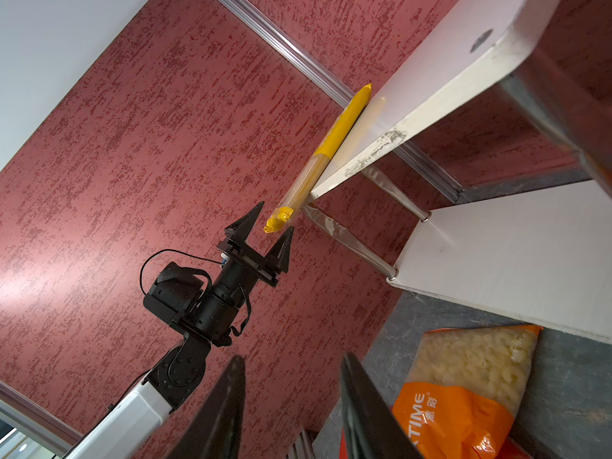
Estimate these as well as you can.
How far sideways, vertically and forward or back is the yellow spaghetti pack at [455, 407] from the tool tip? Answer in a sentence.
I'd say 8.0 in to the right, 9.7 in down and 4.9 in forward.
